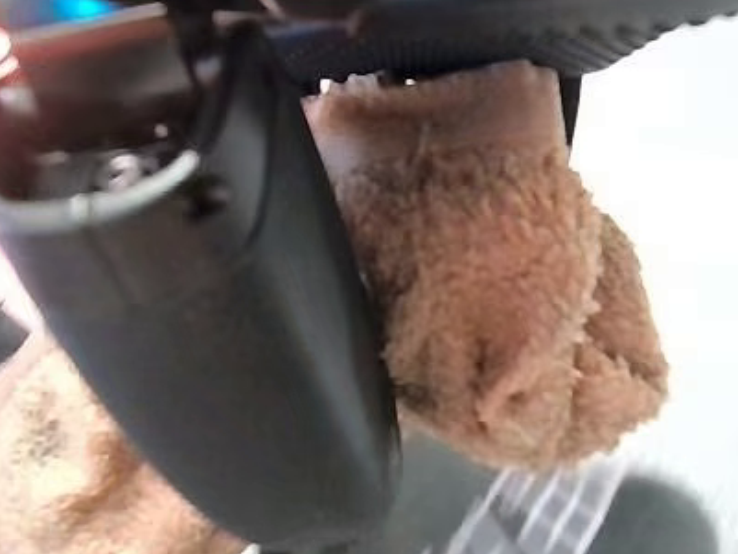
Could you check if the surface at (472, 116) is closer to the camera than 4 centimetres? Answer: No.
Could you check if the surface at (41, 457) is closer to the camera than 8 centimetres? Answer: No.
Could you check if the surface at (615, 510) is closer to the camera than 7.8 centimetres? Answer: No.
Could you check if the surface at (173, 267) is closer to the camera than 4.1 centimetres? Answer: No.
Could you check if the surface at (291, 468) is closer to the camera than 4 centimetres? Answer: No.
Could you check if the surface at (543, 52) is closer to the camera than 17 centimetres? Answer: Yes.
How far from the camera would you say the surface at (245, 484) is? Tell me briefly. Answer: Maybe 8.7 centimetres.
